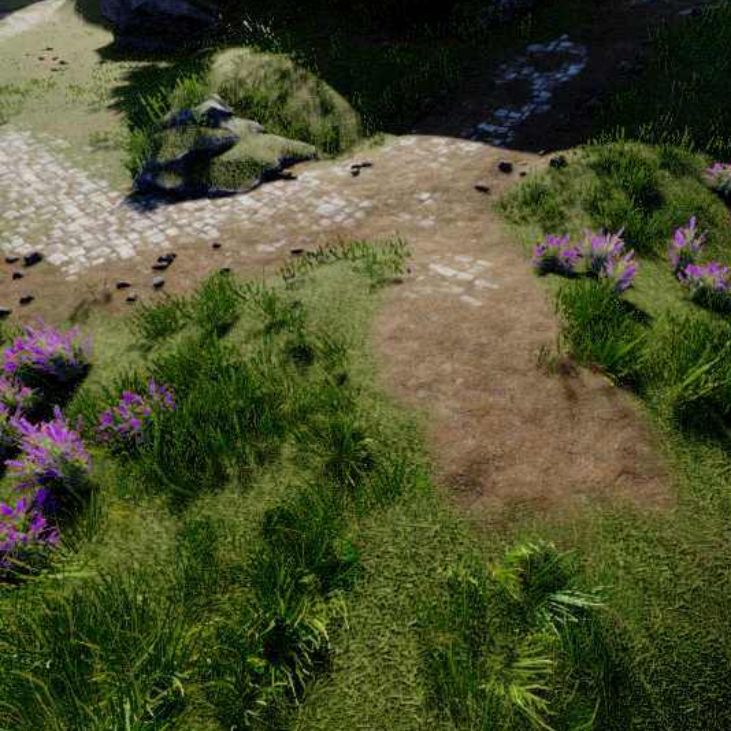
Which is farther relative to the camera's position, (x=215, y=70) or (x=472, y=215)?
(x=215, y=70)

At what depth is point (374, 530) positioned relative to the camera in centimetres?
365

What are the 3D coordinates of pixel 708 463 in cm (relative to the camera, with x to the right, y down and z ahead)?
(305, 86, 373)

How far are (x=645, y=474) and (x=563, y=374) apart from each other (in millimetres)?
1253

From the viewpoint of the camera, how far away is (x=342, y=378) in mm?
4972

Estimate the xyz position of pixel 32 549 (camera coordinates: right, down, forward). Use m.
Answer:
(-2.57, 1.42, 3.67)

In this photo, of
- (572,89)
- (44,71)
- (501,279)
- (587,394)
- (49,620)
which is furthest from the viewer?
(44,71)

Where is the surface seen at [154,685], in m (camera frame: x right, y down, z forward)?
(-1.31, 2.00, 2.96)

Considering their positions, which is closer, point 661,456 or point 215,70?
point 661,456

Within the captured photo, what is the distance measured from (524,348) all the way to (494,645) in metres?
2.98

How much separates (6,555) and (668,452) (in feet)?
17.8

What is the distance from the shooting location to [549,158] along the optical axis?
9.21 m

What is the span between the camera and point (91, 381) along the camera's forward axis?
591 cm

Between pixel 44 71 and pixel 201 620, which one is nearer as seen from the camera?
pixel 201 620

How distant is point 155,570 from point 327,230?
6.92 m

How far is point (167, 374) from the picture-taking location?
5.03 metres

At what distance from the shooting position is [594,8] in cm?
1205

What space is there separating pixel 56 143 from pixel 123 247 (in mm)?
7465

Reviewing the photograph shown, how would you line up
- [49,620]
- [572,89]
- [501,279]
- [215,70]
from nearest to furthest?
[49,620], [501,279], [572,89], [215,70]

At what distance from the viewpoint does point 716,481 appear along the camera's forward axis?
363 cm

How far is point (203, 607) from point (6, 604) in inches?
52.3

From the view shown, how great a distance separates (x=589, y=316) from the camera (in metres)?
4.99

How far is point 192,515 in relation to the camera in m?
3.91
